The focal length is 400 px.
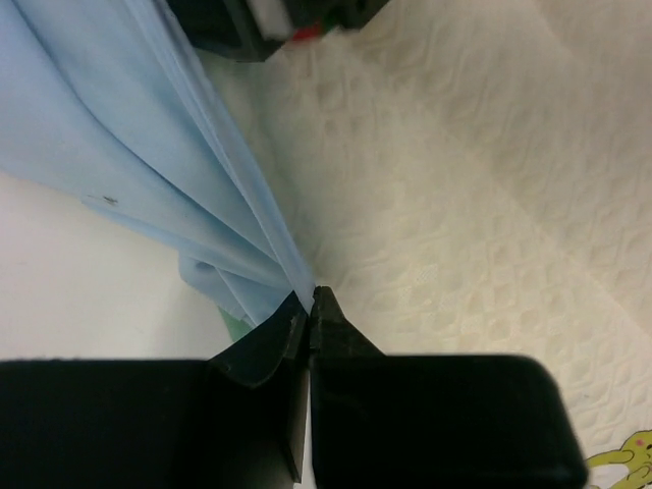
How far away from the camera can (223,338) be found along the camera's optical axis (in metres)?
0.267

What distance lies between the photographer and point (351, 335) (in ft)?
0.311

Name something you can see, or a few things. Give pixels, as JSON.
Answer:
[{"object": "pillow", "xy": [479, 204]}]

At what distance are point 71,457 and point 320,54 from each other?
0.537ft

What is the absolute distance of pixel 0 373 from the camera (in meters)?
0.034

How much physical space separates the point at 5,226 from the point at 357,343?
0.252m

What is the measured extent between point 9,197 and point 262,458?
0.835 feet

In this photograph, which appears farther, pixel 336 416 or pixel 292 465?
pixel 292 465

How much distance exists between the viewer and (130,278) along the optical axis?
0.251 metres

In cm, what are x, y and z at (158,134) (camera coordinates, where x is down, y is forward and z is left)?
(-4.9, 16.9, 7.3)

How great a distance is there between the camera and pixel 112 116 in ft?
0.559

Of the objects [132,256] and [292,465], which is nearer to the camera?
[292,465]

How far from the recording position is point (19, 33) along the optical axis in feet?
0.525

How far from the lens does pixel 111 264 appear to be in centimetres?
24.8

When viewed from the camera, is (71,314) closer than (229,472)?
No

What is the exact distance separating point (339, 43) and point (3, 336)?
0.913 ft

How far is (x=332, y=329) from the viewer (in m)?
0.099

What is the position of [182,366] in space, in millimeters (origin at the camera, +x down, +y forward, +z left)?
(10, 34, 13)
